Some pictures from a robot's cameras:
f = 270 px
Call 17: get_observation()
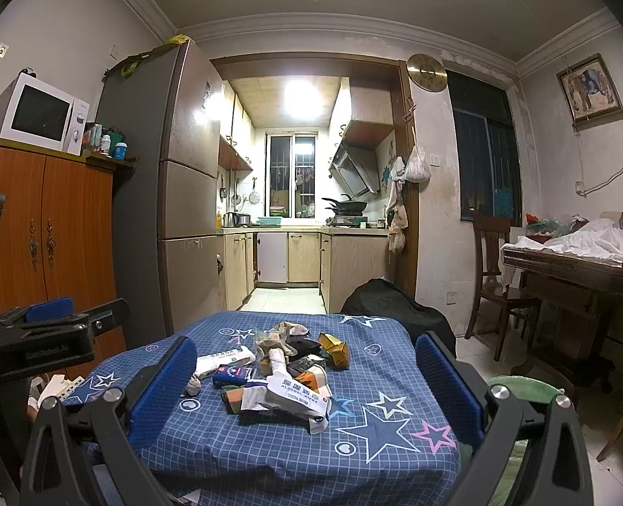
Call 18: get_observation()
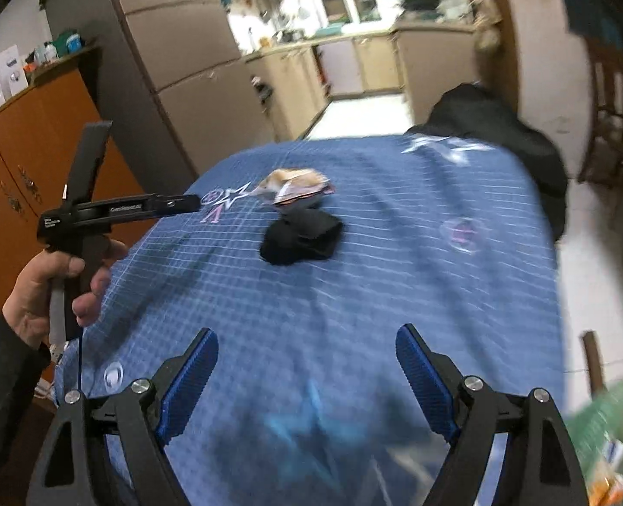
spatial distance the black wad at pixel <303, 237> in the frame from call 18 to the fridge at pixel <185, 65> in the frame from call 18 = 0.94 metres.
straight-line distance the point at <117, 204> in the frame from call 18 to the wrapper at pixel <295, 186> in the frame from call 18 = 0.18 metres.
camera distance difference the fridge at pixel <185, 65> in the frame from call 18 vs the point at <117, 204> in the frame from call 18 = 0.53 metres.
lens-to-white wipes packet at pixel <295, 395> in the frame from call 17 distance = 0.34 metres.
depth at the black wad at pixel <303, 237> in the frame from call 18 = 0.23 metres.
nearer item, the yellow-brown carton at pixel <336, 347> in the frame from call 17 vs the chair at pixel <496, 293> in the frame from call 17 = The yellow-brown carton.
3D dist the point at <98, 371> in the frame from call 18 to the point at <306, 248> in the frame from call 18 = 0.30 metres.
